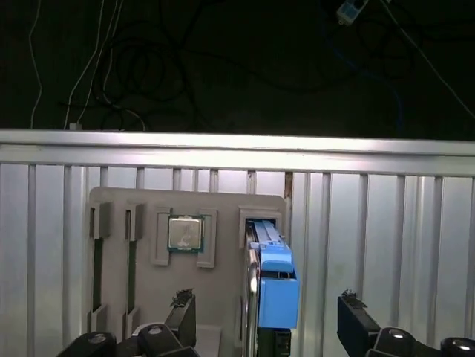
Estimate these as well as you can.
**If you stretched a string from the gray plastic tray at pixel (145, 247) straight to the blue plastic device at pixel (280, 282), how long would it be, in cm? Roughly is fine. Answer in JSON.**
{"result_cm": 20}

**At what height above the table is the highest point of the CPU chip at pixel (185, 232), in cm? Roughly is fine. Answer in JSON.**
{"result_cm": 2}

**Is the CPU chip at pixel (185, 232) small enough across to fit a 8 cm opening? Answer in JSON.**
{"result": true}

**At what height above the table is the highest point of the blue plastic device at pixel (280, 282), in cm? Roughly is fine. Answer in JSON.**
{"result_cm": 16}

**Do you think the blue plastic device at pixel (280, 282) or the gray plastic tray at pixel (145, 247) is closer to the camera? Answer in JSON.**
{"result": "blue plastic device"}

